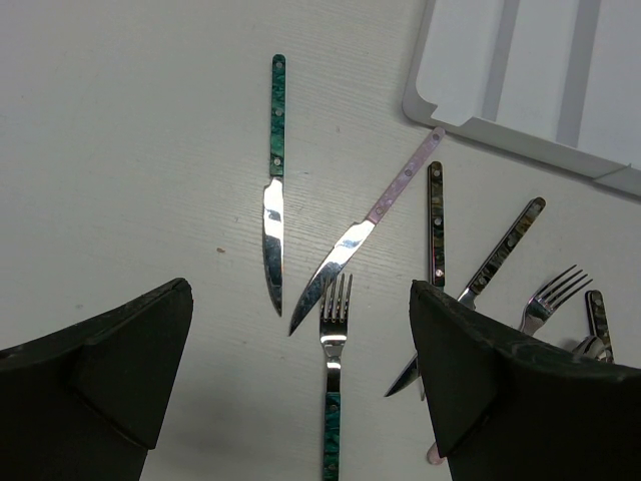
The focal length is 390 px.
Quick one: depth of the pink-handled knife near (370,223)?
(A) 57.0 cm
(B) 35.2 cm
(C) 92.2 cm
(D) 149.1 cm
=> B
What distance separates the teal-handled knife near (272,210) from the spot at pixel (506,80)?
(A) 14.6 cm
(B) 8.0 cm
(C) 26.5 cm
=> C
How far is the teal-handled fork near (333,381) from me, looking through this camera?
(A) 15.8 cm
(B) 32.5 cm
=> B
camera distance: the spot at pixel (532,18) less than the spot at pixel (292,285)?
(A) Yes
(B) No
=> B
